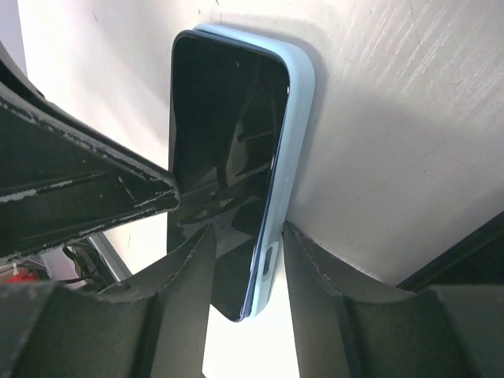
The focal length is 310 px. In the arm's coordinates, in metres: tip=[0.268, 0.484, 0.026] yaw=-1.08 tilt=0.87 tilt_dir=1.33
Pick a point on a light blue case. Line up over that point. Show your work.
Light blue case: pixel (294, 58)
Spot straight below the gripper: (250, 229)
Gap right in the image ≈ 0.025 m
Gap up in the image ≈ 0.075 m
Image right, in the arm's axes = (cos(yaw), sin(yaw)) = (cos(-1.08), sin(-1.08)) = (0.471, -0.882)
Image up, in the arm's axes = (-sin(yaw), cos(yaw)) = (0.882, 0.471)
Move = gap right · image right + gap up · image up = 0.025 · (0.471, -0.882) + 0.075 · (0.882, 0.471) = (0.078, 0.013) m
Goal = tip + move = (0.268, 0.484) + (0.078, 0.013) = (0.346, 0.497) m
Distance to move = √(0.078² + 0.013²) = 0.079 m
Already lined up (within 0.02 m)? 0.079 ≥ 0.02, so no
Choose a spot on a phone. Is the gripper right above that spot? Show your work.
Phone: pixel (244, 86)
Spot straight below the gripper: (250, 229)
Gap right in the image ≈ 0.003 m
Gap up in the image ≈ 0.065 m
Image right, in the arm's axes = (cos(yaw), sin(yaw)) = (cos(-1.08), sin(-1.08)) = (0.471, -0.882)
Image up, in the arm's axes = (-sin(yaw), cos(yaw)) = (0.882, 0.471)
Move = gap right · image right + gap up · image up = 0.003 · (0.471, -0.882) + 0.065 · (0.882, 0.471) = (0.059, 0.028) m
Goal = tip + move = (0.268, 0.484) + (0.059, 0.028) = (0.327, 0.512) m
Distance to move = √(0.059² + 0.028²) = 0.065 m
Lined up (within 0.02 m)? 0.065 ≥ 0.02, so no
